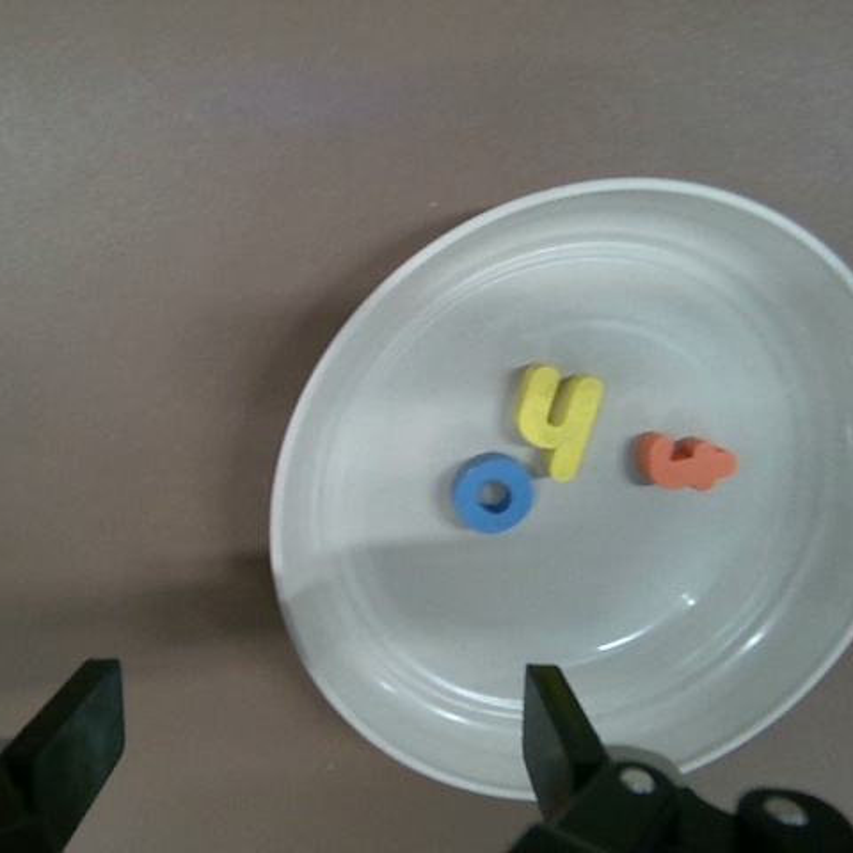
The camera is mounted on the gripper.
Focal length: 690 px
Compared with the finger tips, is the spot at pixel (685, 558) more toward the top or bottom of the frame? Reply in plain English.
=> The spot at pixel (685, 558) is closer to the top edge than the finger tips.
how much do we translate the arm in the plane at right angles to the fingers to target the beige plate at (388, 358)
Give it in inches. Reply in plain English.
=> Shift it 0.6 inches right and 3.0 inches up.
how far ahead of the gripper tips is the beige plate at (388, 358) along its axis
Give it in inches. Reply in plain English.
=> Roughly 1.9 inches.
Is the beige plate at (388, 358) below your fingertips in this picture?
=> No.
